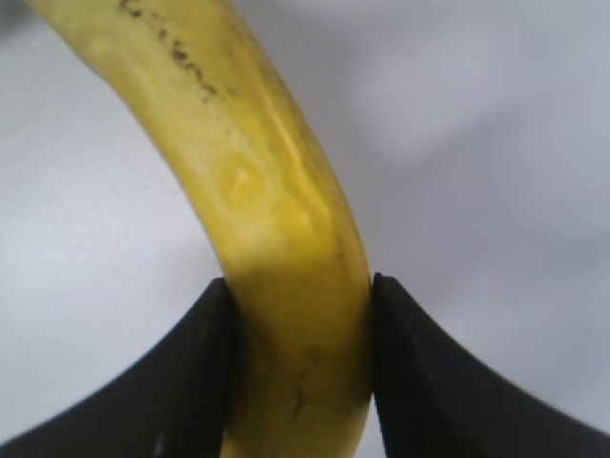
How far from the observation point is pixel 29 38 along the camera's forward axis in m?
0.14

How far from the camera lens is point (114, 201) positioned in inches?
6.11

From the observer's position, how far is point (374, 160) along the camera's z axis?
15.9 cm

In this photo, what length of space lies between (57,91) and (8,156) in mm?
27

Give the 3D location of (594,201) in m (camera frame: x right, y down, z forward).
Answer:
(0.101, -0.003, 0.167)

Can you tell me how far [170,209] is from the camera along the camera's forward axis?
15.7 centimetres

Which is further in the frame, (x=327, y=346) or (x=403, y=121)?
(x=403, y=121)

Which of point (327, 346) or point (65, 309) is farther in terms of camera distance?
point (65, 309)

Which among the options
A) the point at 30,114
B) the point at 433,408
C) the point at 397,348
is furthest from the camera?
the point at 30,114

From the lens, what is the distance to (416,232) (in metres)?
0.16

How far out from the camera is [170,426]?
62 mm

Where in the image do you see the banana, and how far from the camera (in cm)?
[275,220], 9.5 cm

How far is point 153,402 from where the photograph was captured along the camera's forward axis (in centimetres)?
6.8

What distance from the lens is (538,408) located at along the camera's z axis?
6.6 cm

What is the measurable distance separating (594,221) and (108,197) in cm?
16.8

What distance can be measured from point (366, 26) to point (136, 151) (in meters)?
0.09

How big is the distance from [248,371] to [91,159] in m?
0.09

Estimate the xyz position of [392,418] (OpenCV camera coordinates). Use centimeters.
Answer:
(1.7, 4.2, 9.7)
